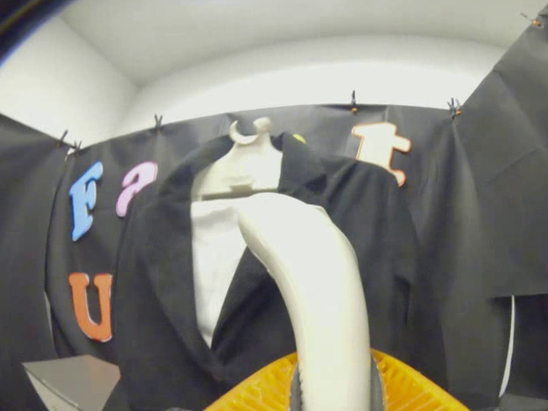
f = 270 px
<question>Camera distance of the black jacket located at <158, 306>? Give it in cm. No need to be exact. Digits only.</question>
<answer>28</answer>
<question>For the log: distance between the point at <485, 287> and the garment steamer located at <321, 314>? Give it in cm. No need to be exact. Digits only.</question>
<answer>75</answer>
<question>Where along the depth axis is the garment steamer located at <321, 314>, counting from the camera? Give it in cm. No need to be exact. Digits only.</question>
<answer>10</answer>
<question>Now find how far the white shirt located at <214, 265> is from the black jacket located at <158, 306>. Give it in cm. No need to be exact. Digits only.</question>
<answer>9</answer>
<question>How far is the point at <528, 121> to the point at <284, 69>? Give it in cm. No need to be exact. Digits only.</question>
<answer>111</answer>
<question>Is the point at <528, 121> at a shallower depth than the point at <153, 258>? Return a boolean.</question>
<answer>False</answer>
